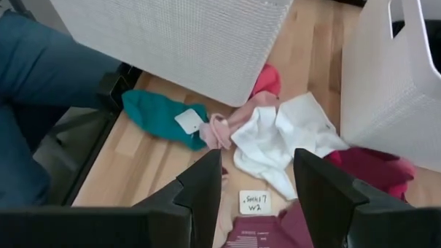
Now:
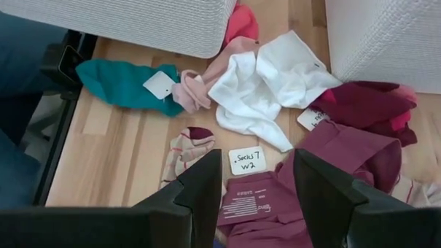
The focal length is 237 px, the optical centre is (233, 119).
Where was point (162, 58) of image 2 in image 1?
[194, 98]
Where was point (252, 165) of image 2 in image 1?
[258, 208]
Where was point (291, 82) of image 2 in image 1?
[303, 137]
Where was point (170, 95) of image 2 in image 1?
[197, 132]
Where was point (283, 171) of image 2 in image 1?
[286, 218]
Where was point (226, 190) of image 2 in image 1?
[232, 227]
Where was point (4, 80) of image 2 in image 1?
[46, 88]
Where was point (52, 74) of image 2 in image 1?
[103, 97]
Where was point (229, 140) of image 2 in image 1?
[241, 180]
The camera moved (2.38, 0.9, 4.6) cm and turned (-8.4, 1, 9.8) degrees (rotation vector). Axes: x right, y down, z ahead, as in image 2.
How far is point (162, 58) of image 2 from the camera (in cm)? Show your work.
Match in image 1: (194, 98)
Lens distortion: small
Corrected for the turn = (194, 98) rotated by (8.4, -1, -9.8) degrees = (183, 70)
Parallax in x = 183 − 162 = 21 px
Pixels from centre = 183 − 233 = -50 px
Depth = (focal length × move right − pixels from centre × move ahead) / parallax = (237 × 2.38 − (-50) × 4.6) / 21 = (564.06 − (-230)) / 21 = 794.06 / 21 = 37.8 cm
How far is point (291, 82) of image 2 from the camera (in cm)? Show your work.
Match in image 1: (303, 137)
Lens distortion: small
Corrected for the turn = (303, 137) rotated by (8.4, -1, -9.8) degrees = (298, 91)
Parallax in y = 91 − 82 = 9 px, too small to triangulate
Depth ≈ 34.3 cm
